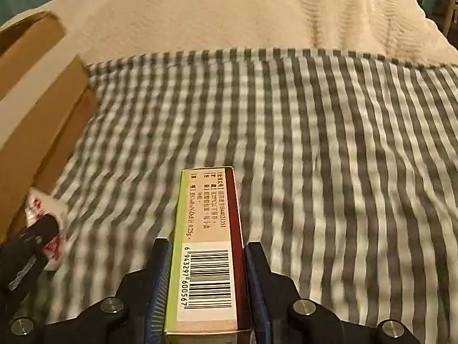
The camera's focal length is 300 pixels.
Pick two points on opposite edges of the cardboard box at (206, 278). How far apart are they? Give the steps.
True size ~ 2.5 cm
Opposite edges: (170, 278), (245, 278)
Size in the image = 245 - 170 = 75 px
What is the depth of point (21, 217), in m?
0.244
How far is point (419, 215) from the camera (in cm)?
19.3
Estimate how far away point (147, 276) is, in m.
0.088
